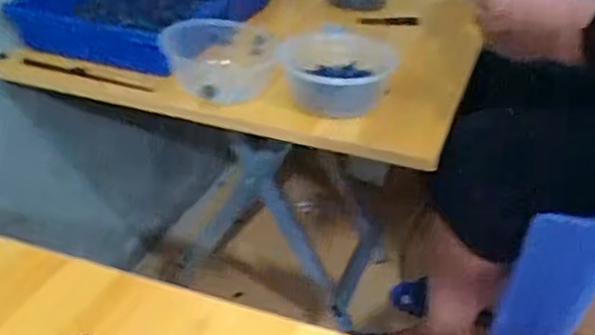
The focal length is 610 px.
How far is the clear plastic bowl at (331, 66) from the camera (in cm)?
70.0
